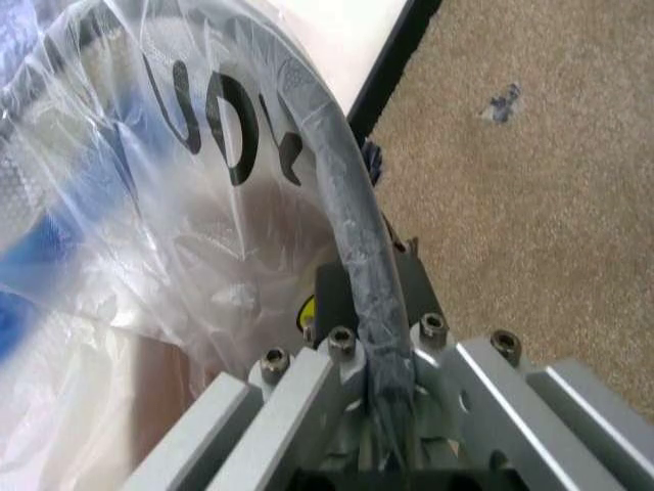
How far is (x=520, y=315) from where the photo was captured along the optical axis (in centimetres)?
33.7

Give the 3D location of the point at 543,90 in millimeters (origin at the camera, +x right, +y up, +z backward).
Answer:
(237, 128, -354)

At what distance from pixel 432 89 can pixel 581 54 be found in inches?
6.49

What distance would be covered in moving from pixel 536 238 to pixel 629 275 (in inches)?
3.00

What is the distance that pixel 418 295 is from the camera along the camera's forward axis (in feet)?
0.342

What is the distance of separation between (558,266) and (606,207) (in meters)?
0.055

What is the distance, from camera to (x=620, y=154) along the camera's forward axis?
0.982 feet

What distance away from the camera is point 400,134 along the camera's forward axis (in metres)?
0.477

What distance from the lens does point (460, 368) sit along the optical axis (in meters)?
0.079

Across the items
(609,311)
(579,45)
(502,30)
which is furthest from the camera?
(502,30)

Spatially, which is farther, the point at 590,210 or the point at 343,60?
the point at 343,60

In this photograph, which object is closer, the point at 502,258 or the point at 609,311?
the point at 609,311

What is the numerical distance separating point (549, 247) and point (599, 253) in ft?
0.131

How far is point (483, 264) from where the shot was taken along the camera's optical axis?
37.1 centimetres

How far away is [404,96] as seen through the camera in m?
0.481

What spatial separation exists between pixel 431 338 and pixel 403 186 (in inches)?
15.42

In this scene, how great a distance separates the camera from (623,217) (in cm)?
28.9

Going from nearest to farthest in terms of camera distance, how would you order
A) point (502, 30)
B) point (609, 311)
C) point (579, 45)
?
1. point (609, 311)
2. point (579, 45)
3. point (502, 30)

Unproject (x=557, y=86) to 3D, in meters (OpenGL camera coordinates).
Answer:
(0.246, 0.128, -0.345)

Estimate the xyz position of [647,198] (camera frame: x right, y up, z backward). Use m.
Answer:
(0.277, 0.032, -0.280)

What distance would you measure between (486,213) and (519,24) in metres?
0.171

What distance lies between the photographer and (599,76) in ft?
1.049
